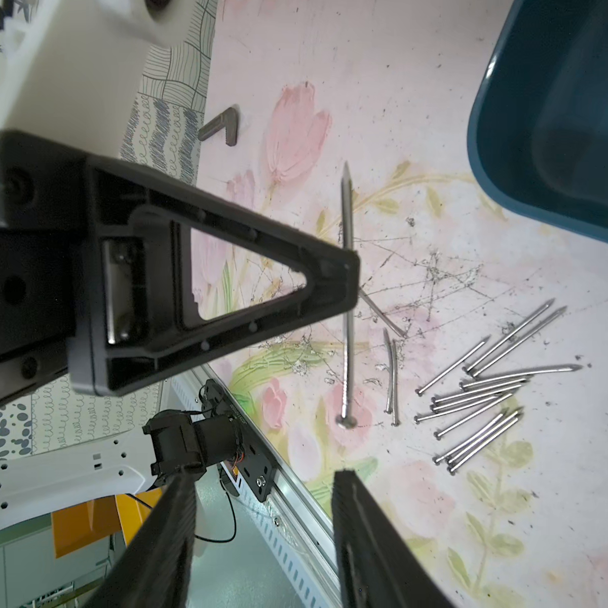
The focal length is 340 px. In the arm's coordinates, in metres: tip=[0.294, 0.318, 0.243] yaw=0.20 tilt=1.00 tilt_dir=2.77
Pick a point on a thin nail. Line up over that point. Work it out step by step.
Thin nail: pixel (482, 343)
Going straight down, the gripper lands at: (527, 379)
Error right in the picture ~ -0.027 m
Error up in the picture ~ 0.021 m
Picture right, in the arm's axes = (cos(yaw), sin(yaw)) = (cos(0.20), sin(0.20)) = (0.980, 0.199)
Picture up, in the arm's axes = (-sin(yaw), cos(yaw)) = (-0.199, 0.980)
Move = error right * picture right + error up * picture up = -0.027 * (0.980, 0.199) + 0.021 * (-0.199, 0.980) = (-0.031, 0.015) m
Goal = tip + move = (0.294, 0.318) + (-0.031, 0.015) = (0.263, 0.333) m
Distance to move = sqrt((-0.031)**2 + 0.015**2) = 0.034 m
Lined up to begin with (within 0.02 m)? 0.034 >= 0.02, so no
